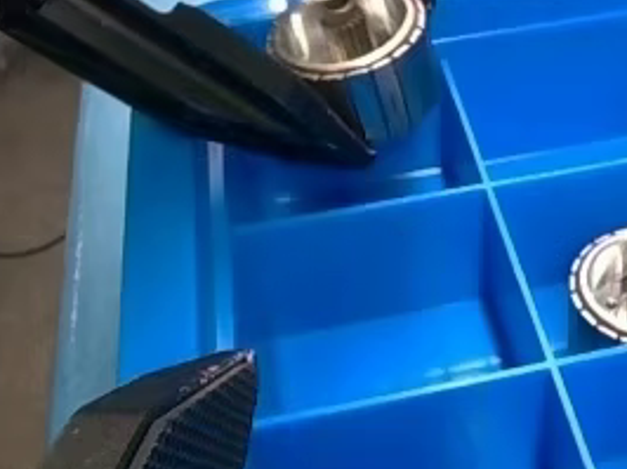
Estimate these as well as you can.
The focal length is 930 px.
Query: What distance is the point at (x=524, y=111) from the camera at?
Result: around 24.0 centimeters
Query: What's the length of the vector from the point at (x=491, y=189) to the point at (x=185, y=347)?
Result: around 7.6 centimeters
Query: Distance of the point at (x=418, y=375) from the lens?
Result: around 20.7 centimeters
